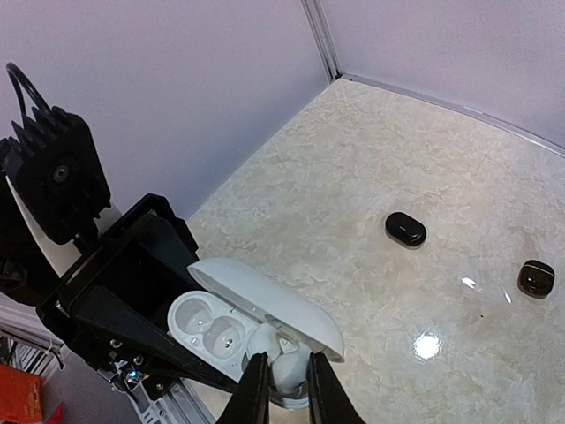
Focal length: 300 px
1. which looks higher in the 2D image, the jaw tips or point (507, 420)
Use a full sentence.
The jaw tips are higher in the 2D image.
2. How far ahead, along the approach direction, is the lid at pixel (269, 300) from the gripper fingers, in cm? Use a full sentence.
In the gripper's forward direction, the gap from the tips to the lid at pixel (269, 300) measures 1.4cm.
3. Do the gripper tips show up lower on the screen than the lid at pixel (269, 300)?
Yes.
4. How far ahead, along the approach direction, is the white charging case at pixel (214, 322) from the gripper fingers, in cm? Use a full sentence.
In the gripper's forward direction, the gap from the tips to the white charging case at pixel (214, 322) measures 1.7cm.
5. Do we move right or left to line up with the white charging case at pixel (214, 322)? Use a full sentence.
To reach the white charging case at pixel (214, 322), the hand has to go left.
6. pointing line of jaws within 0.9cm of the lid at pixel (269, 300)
no
